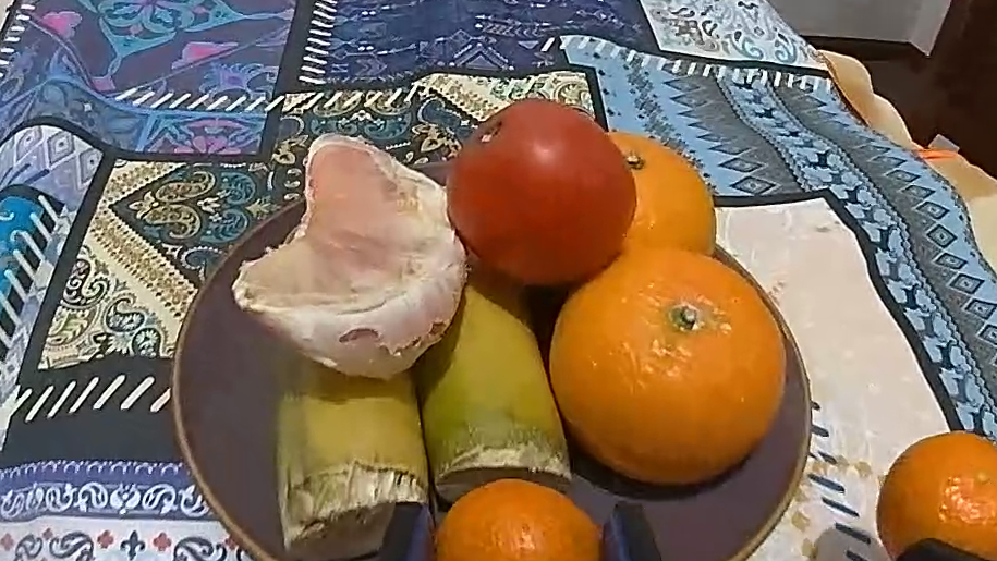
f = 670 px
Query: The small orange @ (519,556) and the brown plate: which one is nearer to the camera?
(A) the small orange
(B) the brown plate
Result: A
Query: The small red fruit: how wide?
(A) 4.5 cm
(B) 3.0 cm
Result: A
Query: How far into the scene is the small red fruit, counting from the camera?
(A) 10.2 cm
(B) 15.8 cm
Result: B
